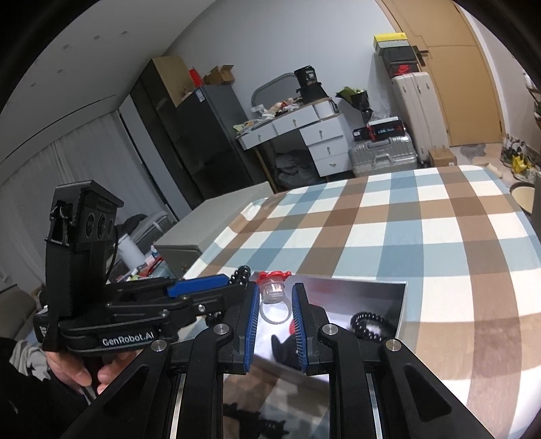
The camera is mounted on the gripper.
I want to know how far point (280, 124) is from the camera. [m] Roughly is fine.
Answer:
1.6
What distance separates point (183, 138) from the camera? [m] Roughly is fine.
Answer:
2.1
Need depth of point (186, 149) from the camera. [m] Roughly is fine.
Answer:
2.2
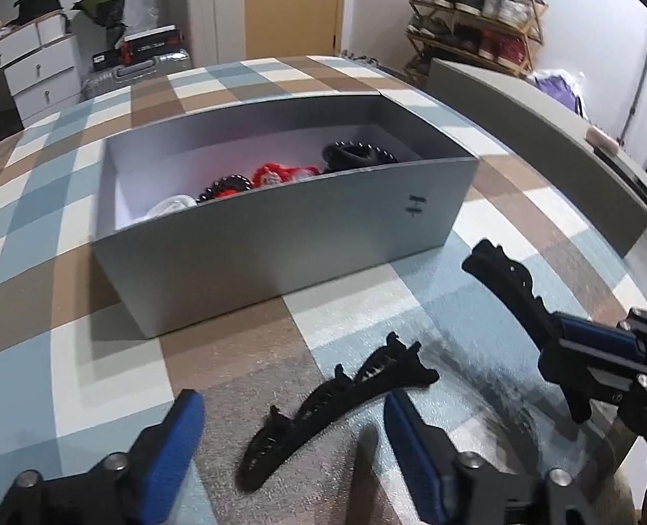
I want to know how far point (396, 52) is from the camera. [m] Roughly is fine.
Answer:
1.8
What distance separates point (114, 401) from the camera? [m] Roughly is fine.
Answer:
0.1
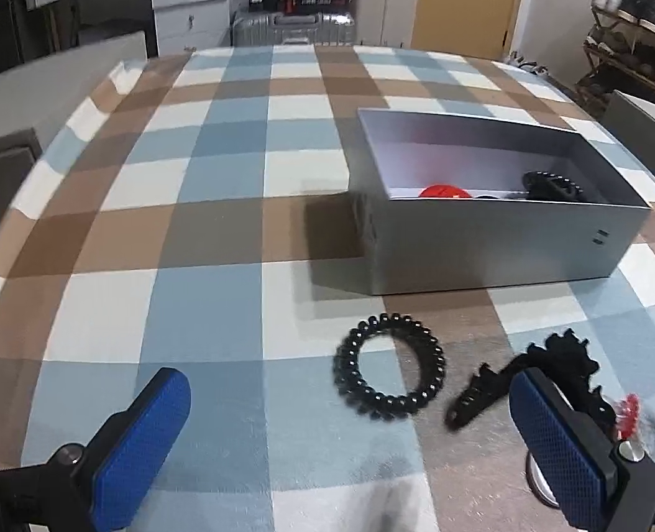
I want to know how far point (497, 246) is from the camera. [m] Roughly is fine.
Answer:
0.2
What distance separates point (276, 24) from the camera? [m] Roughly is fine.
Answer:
1.2
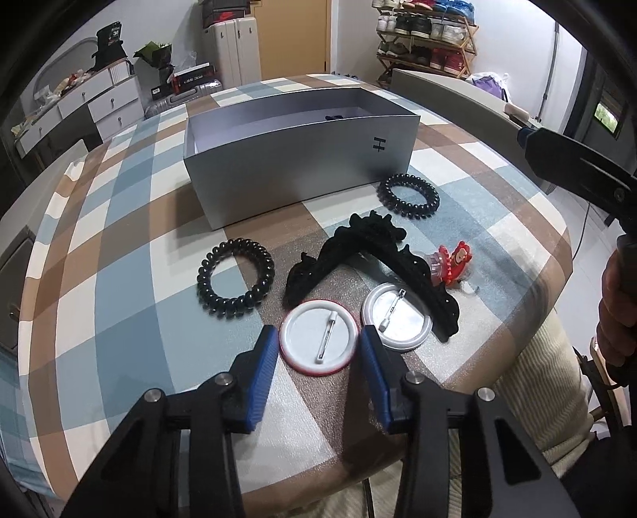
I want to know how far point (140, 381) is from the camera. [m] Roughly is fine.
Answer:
0.1
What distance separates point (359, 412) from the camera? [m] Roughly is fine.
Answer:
0.1
